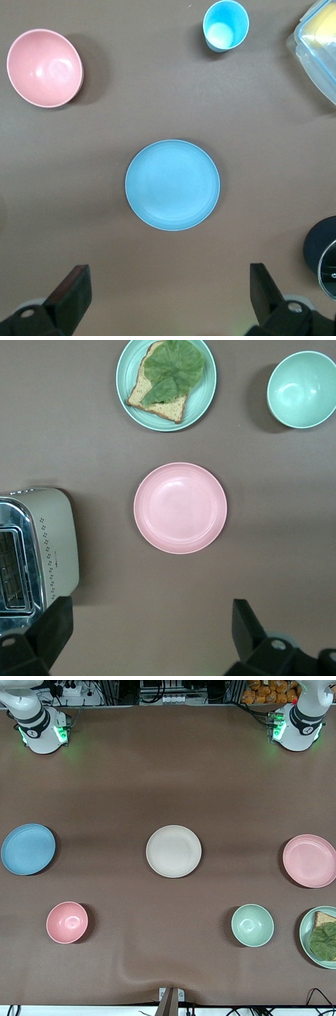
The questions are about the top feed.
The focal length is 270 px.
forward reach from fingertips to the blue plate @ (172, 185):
42.1 centimetres
